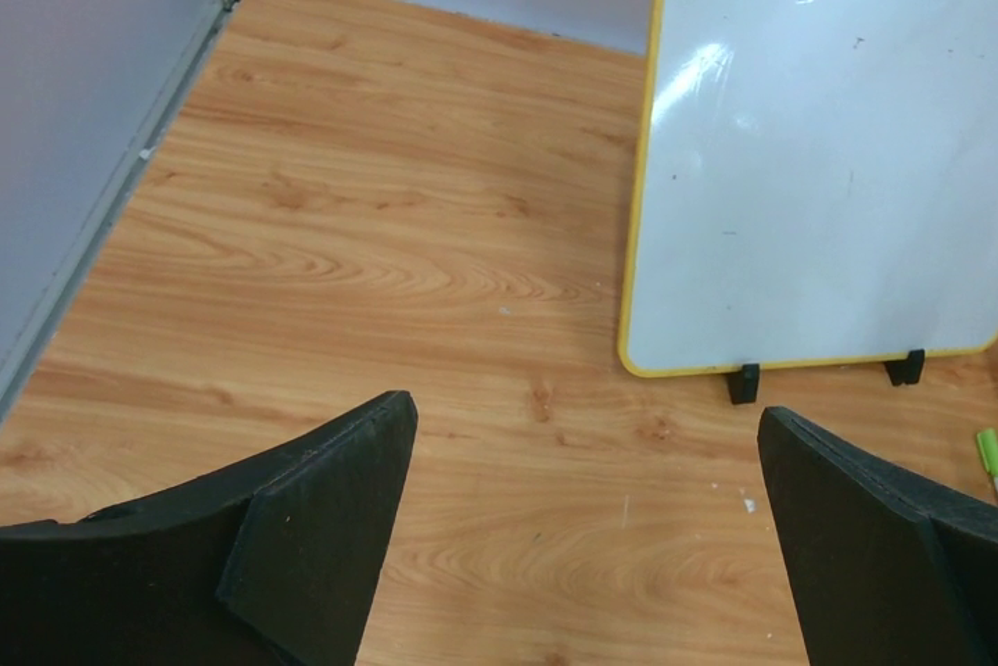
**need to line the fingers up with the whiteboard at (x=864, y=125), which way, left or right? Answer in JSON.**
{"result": "right"}

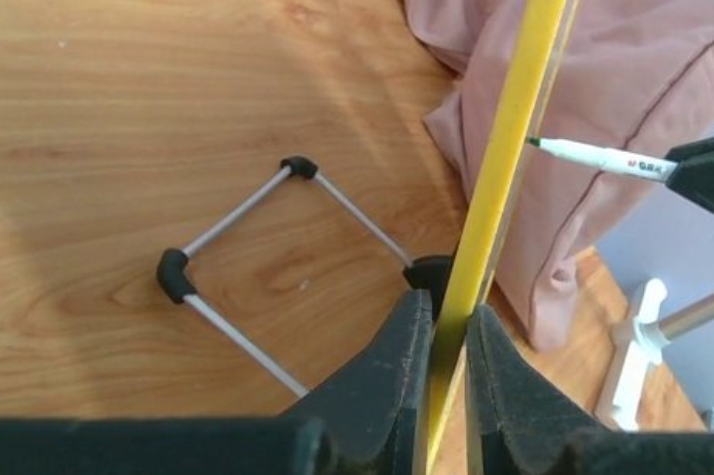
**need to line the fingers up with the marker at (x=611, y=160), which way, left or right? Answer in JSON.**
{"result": "right"}

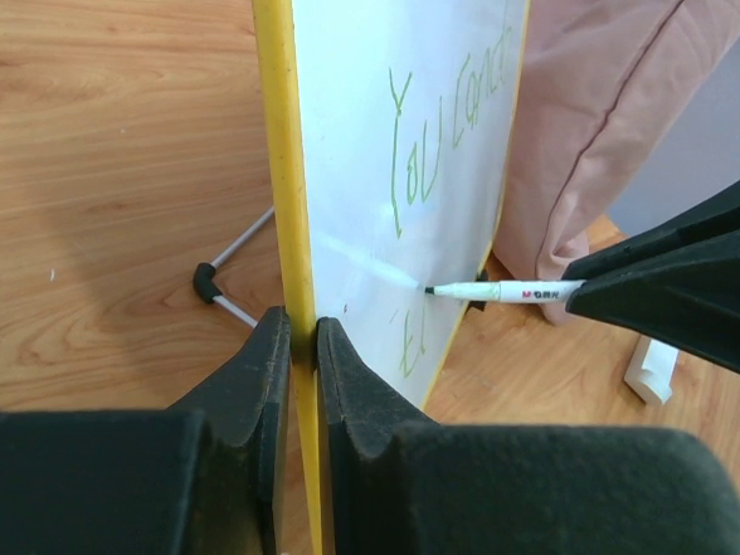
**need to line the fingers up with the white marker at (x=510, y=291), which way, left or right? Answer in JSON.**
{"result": "right"}

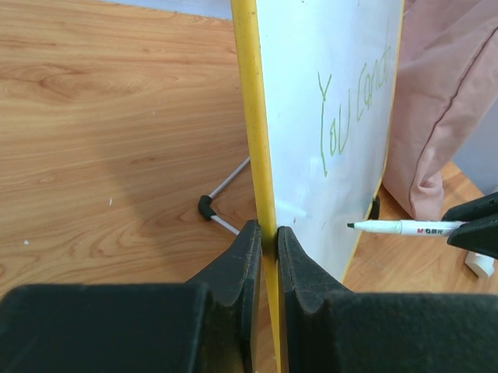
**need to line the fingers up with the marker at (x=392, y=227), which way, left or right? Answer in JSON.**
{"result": "right"}

